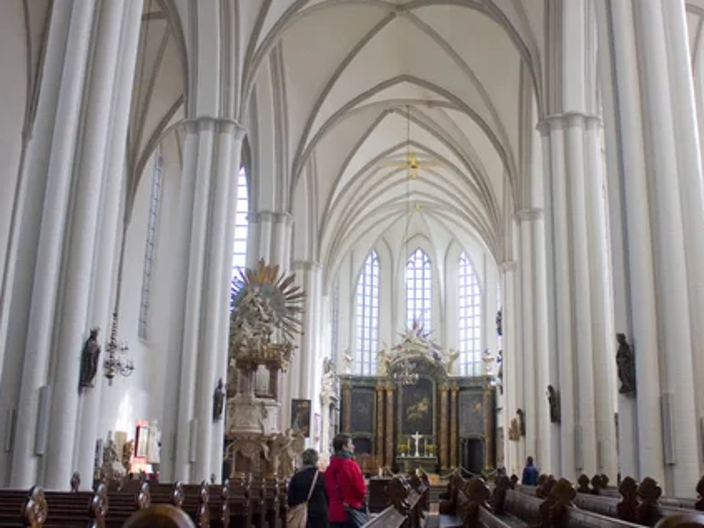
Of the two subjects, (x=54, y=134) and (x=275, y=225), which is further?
(x=275, y=225)

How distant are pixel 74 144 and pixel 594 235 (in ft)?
26.0

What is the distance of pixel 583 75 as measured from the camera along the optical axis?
14.4 meters

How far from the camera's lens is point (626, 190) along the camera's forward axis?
9.05 m

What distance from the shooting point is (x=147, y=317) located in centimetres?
2272

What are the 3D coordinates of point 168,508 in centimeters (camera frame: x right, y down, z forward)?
(-31, 42, 146)

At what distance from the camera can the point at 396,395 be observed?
3704 centimetres

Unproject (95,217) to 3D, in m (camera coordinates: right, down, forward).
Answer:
(-2.82, -0.52, 9.35)

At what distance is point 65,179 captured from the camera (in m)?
9.31

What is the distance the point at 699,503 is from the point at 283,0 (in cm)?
1367

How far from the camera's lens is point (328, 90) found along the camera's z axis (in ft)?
71.8

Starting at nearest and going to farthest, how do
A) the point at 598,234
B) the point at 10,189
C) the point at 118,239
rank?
the point at 598,234
the point at 10,189
the point at 118,239

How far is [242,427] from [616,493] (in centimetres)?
1104

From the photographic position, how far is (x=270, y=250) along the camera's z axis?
71.2 ft

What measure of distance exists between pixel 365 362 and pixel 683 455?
30.8 meters

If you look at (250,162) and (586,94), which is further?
(250,162)

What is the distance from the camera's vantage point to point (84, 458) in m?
9.27

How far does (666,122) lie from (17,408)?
24.7 ft

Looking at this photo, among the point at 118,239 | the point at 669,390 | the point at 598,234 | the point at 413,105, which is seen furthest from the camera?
the point at 413,105

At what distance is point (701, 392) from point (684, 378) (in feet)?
0.73

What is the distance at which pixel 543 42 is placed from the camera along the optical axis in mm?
15228

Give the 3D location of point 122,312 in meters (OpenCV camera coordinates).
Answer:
(-5.55, 1.16, 20.60)
